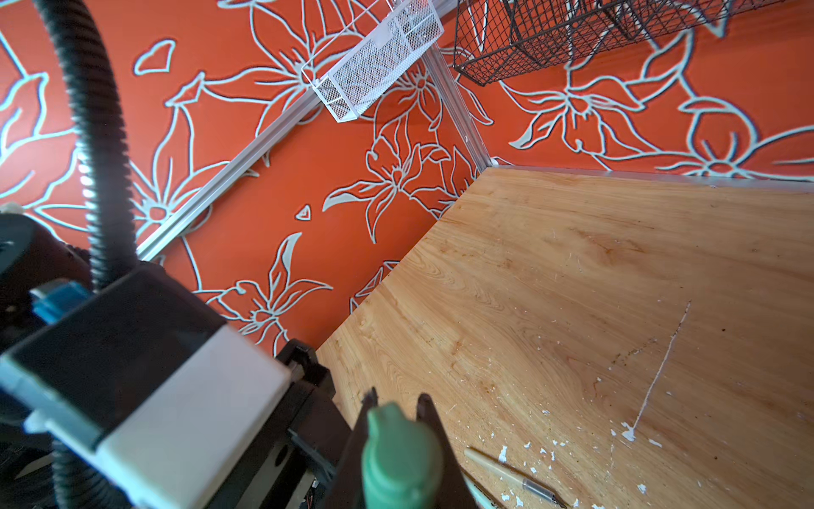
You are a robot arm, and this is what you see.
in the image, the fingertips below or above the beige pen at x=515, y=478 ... above
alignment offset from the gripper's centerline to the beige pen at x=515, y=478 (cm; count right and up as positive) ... [13.9, -28.6]
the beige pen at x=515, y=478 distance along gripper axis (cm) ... 11.9
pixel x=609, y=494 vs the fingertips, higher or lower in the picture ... lower
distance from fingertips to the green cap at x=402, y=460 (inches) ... 1.1
